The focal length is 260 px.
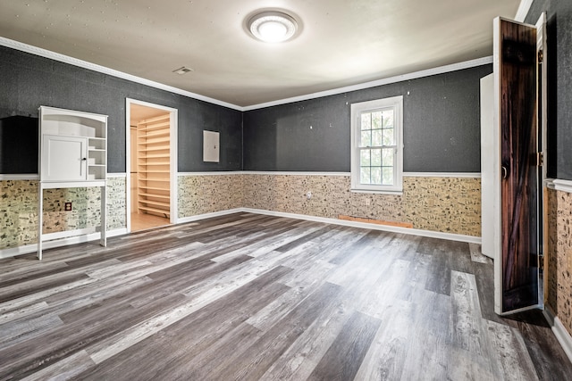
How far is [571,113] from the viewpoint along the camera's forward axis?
4.99 feet

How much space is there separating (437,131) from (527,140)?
2274 millimetres

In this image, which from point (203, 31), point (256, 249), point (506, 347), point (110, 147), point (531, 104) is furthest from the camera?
point (110, 147)

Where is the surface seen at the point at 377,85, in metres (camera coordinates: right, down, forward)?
(1.61, -1.86, 4.56)

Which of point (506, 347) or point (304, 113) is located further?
point (304, 113)

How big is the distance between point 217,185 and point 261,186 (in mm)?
1026

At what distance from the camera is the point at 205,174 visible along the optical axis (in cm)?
566

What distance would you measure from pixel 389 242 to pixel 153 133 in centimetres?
546

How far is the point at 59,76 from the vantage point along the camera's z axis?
11.6ft

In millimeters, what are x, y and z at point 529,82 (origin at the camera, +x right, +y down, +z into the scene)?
(1803, -800, 1919)

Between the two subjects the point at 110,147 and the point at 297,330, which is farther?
the point at 110,147

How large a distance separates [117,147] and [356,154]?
4.09 m

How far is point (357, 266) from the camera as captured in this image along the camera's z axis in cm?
283

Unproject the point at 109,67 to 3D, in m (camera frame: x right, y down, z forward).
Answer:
(-2.66, -1.86, 3.91)

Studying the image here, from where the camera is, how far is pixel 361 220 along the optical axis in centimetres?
478

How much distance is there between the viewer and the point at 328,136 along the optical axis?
5195 mm

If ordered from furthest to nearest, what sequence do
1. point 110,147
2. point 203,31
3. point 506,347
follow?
point 110,147
point 203,31
point 506,347

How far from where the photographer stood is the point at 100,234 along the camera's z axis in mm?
3979

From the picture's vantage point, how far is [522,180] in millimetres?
1917

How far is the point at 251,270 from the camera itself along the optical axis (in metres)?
2.69

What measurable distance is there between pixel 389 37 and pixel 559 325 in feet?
10.0

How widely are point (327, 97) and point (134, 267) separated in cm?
436

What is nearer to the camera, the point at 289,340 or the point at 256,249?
the point at 289,340
